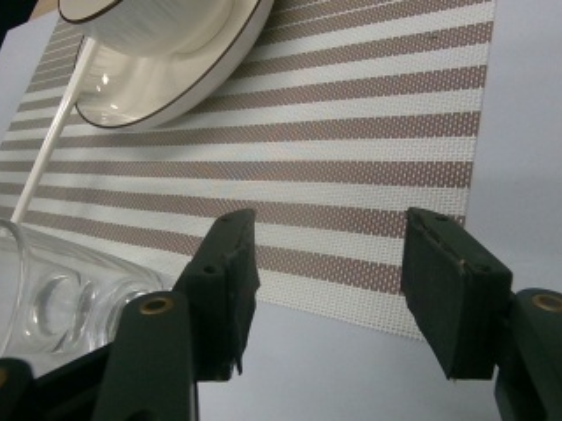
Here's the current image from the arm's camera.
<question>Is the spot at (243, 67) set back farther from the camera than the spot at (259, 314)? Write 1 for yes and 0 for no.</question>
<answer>1</answer>
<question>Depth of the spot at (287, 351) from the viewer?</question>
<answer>163 millimeters</answer>
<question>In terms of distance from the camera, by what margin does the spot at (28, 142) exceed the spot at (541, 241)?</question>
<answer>244 millimeters</answer>
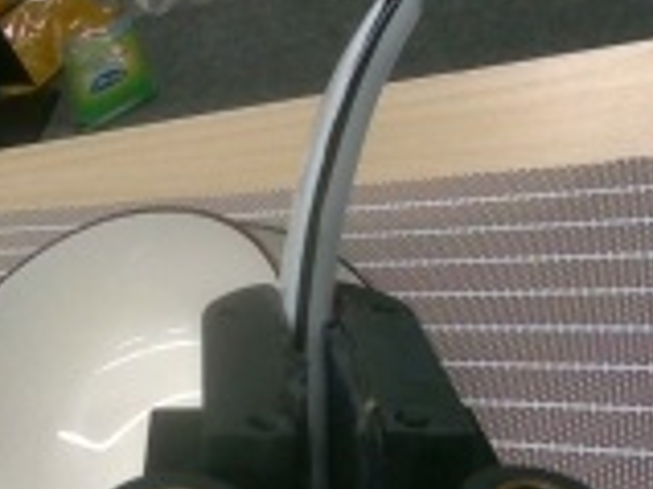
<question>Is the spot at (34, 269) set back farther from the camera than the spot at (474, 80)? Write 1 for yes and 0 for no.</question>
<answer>0</answer>
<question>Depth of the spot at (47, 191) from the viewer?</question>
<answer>449 millimeters</answer>
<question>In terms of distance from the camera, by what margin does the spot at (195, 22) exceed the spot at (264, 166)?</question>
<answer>1334 millimeters</answer>
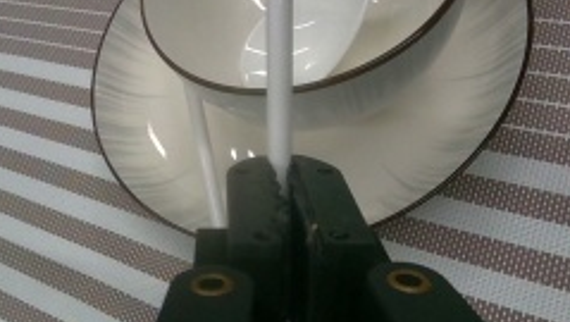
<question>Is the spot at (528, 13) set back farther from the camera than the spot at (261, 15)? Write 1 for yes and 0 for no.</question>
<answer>0</answer>
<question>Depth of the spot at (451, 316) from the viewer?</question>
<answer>65 millimeters</answer>
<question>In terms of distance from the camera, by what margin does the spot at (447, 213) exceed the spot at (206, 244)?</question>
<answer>119 millimeters</answer>
